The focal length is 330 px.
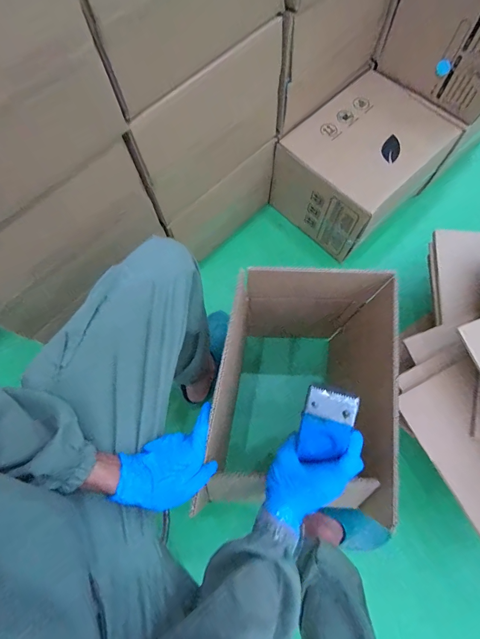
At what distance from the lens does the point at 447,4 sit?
728 mm

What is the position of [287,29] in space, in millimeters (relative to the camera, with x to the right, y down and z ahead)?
(88, -539, 614)

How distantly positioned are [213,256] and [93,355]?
675 millimetres

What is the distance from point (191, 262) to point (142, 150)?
0.743 feet

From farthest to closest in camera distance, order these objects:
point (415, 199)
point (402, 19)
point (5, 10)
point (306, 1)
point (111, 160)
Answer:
1. point (415, 199)
2. point (402, 19)
3. point (306, 1)
4. point (111, 160)
5. point (5, 10)

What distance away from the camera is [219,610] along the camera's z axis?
1.123 ft

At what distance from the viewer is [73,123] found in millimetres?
457

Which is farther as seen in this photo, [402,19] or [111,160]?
[402,19]

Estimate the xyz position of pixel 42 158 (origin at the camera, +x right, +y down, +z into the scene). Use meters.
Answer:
(-0.272, -0.222, 0.456)

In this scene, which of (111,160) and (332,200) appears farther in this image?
(332,200)

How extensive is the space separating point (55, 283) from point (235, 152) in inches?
19.37

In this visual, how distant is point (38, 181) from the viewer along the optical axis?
0.468 meters

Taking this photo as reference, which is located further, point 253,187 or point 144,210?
point 253,187

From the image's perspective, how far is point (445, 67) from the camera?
31.99 inches

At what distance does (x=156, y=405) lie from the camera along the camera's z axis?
472 millimetres

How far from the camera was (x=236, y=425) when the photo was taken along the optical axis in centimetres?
86.6

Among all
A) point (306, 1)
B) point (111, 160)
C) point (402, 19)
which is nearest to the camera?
point (111, 160)

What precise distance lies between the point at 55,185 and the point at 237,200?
1.729ft

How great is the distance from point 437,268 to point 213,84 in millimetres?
640

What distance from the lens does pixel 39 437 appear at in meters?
0.362

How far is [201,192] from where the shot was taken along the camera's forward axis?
78.7 centimetres

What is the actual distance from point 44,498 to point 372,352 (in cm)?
76.8

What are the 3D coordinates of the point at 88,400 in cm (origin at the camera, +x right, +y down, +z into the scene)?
(-19.6, 10.6, 42.9)
